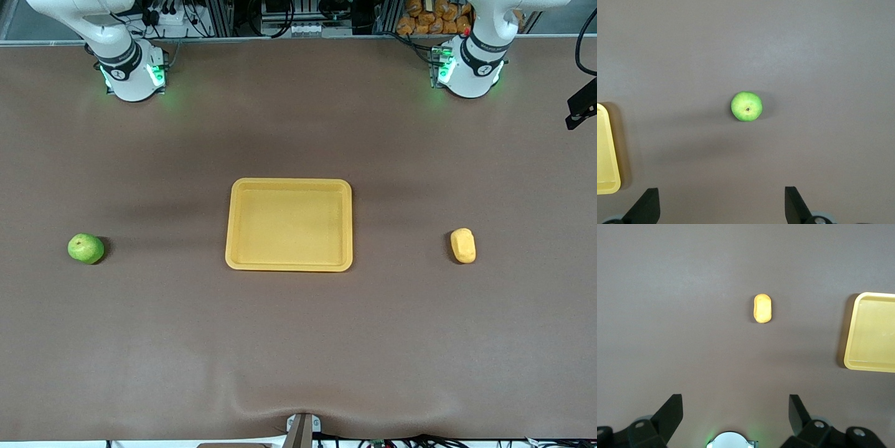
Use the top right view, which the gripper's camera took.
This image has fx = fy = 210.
Which way should the end effector shift to line up with the apple at x=746, y=106, left or right?
My answer: right.
what depth is the apple at x=746, y=106 at
Give it in cm.
The camera is 50.8 centimeters from the apple at x=746, y=106.
